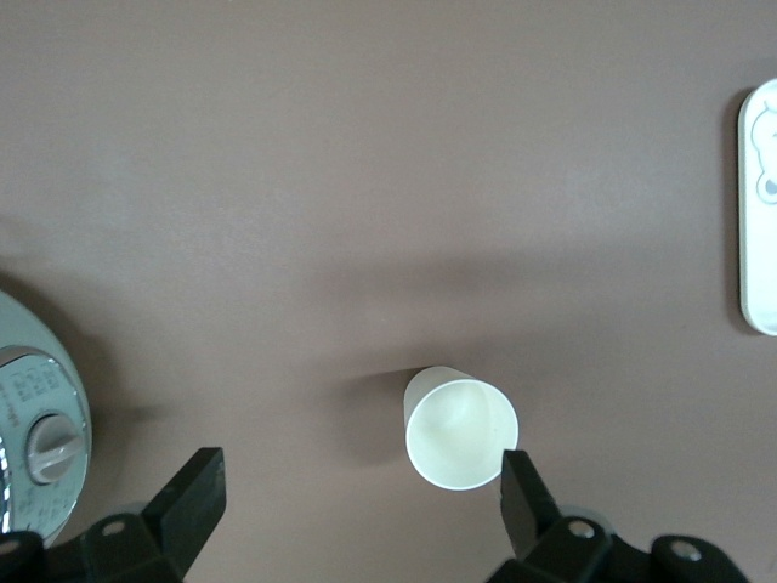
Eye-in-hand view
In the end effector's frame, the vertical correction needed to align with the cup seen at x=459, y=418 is 6 centimeters down.
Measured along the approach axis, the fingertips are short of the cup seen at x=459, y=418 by 22 centimeters.
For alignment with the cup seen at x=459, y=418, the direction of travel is right.
